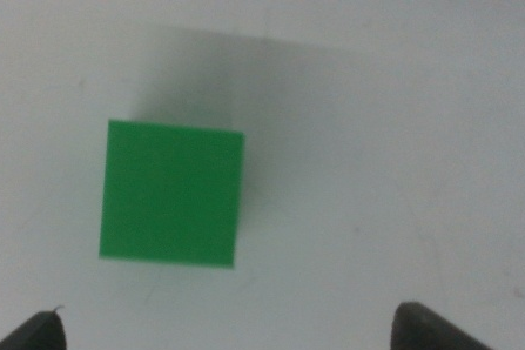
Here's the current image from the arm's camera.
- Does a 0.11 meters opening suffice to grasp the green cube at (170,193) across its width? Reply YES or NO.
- YES
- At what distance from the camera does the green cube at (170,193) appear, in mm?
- Roughly 191 millimeters.
